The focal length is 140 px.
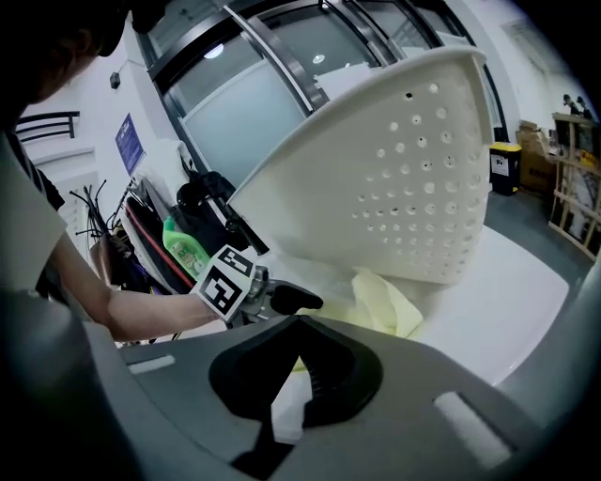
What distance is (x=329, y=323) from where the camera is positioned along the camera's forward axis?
9.1cm

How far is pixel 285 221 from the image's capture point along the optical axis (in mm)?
177

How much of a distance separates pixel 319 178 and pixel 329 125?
3.6 cm

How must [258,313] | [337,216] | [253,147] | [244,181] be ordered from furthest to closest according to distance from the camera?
[253,147]
[258,313]
[244,181]
[337,216]

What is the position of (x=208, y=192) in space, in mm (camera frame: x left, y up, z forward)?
(457, 250, 610)

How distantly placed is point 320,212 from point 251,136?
47.41 inches

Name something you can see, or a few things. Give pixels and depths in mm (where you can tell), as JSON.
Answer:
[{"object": "basket", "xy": [394, 179], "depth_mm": 64}, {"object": "yellow towel", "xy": [386, 302]}]

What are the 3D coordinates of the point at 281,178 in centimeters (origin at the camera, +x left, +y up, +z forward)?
(1.7, 5.5, 11.5)

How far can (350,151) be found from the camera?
66mm

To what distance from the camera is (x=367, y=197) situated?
84 millimetres

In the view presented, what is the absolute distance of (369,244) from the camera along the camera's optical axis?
0.386 ft

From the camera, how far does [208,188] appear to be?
1.953ft

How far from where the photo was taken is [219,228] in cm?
57.8

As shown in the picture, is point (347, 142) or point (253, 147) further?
point (253, 147)

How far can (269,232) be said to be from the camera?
0.242 metres

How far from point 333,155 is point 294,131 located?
0.096 feet

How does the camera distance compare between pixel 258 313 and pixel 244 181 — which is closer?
pixel 244 181

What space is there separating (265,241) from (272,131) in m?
1.055
